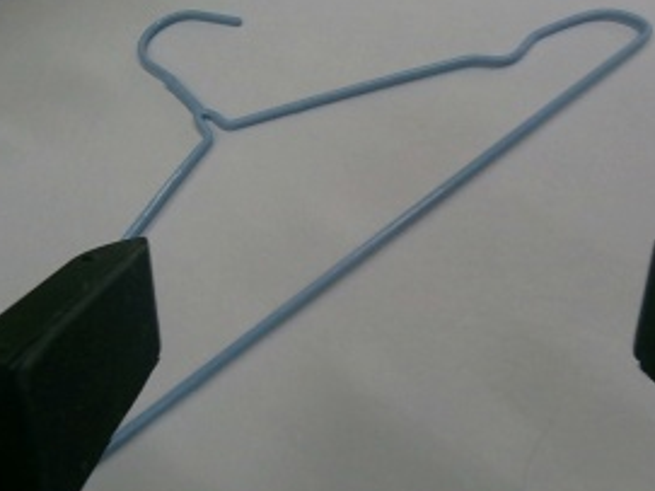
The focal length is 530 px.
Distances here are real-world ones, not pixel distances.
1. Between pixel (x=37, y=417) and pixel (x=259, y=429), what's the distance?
14.0 centimeters
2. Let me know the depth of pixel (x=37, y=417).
6.2 centimeters
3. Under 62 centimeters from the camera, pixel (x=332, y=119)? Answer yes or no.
yes
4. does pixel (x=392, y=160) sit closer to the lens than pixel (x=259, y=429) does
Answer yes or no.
no
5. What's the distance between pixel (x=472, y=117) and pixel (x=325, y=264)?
10.0 centimeters
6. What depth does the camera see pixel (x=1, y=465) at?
6.2 centimeters
